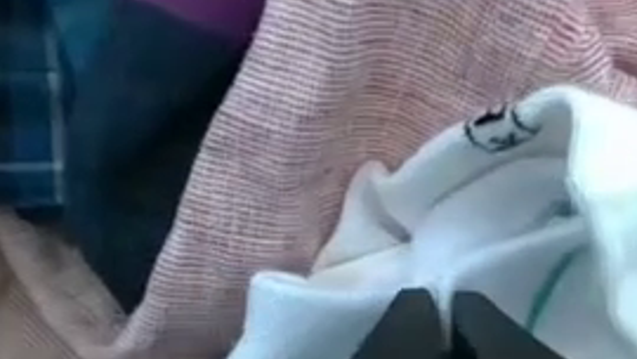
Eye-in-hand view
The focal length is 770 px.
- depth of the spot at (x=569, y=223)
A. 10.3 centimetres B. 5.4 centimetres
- A
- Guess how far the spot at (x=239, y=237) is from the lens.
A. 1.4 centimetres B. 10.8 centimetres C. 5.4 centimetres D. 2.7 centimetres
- B
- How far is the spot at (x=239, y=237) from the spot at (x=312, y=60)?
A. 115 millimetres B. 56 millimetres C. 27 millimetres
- C
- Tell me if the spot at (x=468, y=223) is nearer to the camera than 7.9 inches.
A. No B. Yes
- B
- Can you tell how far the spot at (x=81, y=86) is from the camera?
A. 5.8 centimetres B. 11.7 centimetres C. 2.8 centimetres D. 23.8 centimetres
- B
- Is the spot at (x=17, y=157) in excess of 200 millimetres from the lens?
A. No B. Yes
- A
